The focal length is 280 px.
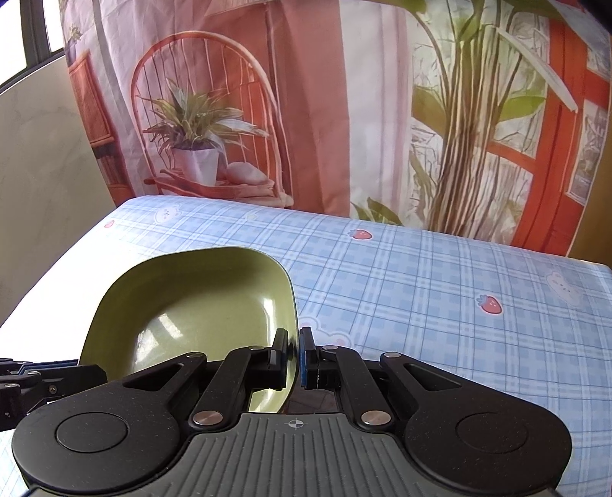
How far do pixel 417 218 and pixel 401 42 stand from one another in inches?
11.24

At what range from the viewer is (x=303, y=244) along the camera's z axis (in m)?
0.361

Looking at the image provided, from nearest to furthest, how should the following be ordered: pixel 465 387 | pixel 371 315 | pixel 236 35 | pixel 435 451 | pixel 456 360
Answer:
pixel 435 451
pixel 465 387
pixel 456 360
pixel 371 315
pixel 236 35

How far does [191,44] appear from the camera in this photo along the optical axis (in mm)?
374

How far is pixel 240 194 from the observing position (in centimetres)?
58.0

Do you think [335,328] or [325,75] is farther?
[325,75]

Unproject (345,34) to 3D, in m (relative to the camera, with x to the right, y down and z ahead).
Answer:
(0.072, -0.317, 0.290)

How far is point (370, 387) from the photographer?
7.0 centimetres

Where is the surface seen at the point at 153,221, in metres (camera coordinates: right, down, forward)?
(-0.245, -0.079, 0.458)

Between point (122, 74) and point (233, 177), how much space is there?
0.410 m

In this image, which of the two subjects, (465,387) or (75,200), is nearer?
(465,387)

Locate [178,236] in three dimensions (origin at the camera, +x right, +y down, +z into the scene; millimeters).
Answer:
(-173, -45, 410)

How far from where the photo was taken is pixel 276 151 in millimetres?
484

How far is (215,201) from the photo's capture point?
1.635 ft

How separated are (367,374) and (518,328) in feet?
0.842

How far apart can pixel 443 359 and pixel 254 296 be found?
17.5 centimetres

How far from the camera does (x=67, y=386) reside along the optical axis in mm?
115

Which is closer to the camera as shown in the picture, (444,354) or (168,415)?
(168,415)

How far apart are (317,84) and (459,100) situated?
8.16 inches

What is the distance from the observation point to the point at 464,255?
314mm

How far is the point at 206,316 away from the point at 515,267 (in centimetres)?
35.9

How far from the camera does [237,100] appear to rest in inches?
17.08

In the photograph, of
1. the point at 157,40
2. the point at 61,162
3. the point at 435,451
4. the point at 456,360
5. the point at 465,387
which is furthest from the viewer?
the point at 61,162
